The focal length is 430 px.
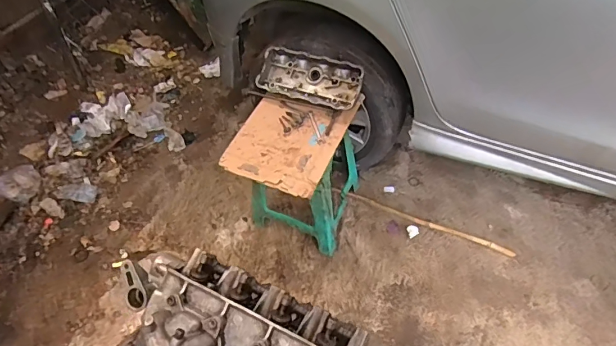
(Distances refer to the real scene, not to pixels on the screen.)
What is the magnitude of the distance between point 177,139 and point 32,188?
54.4 centimetres

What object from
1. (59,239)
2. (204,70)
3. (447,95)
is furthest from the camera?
(204,70)

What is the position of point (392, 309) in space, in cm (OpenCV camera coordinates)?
(27.3, 44.3, 140.6)

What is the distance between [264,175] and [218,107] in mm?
819

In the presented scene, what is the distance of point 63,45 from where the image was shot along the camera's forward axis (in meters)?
1.609

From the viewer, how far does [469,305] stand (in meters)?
1.392

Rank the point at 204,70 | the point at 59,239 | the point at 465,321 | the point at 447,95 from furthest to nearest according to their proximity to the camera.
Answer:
1. the point at 204,70
2. the point at 59,239
3. the point at 465,321
4. the point at 447,95

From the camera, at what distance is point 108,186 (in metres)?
1.649

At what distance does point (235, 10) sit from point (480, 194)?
1083mm

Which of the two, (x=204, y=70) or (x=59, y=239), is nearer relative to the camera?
(x=59, y=239)

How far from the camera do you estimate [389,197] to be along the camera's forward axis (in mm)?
1635

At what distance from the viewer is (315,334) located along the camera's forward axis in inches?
23.78

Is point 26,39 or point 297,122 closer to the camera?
point 297,122

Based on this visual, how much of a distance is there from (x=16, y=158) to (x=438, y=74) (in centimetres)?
154.3

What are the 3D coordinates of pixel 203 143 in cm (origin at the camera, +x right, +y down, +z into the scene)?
(-42.9, -12.1, 177.2)

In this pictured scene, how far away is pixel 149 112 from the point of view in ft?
5.983

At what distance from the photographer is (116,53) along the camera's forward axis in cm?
192.8

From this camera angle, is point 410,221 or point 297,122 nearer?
point 297,122

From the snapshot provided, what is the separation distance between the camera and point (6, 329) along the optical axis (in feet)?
4.461

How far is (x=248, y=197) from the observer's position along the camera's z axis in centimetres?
165.8

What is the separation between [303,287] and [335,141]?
516mm

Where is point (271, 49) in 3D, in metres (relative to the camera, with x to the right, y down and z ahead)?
(-0.112, -0.378, 1.318)

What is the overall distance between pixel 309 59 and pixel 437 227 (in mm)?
745
